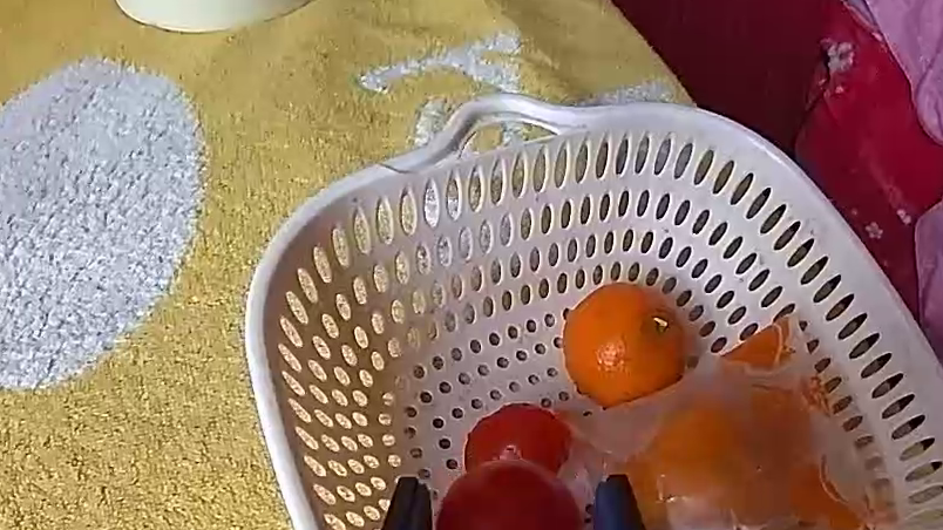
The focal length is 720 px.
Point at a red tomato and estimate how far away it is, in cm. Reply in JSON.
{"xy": [528, 432], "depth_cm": 20.1}
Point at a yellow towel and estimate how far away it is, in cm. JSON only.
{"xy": [20, 257], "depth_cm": 22.1}
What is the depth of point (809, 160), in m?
1.153
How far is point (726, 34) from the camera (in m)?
0.980
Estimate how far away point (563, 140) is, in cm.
20.0
